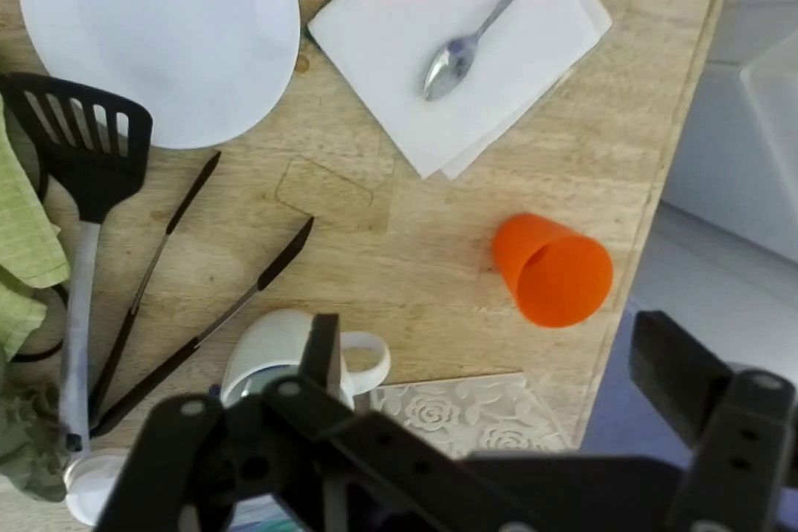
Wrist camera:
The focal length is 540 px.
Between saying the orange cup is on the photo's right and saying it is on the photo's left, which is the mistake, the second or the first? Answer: The second.
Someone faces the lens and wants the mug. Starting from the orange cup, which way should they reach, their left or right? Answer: Right.
